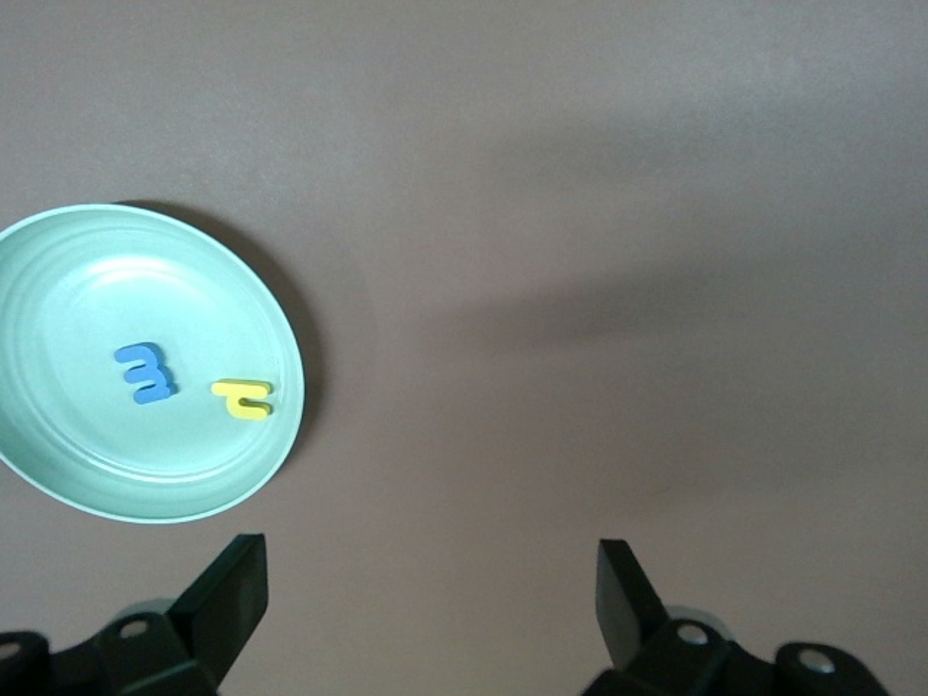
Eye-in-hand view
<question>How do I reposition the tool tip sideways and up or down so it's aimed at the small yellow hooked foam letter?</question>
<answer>Left 0.131 meters and up 0.023 meters</answer>
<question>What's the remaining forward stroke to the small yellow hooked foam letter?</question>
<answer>About 0.185 meters</answer>
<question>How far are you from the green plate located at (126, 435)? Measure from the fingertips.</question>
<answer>About 0.289 meters</answer>
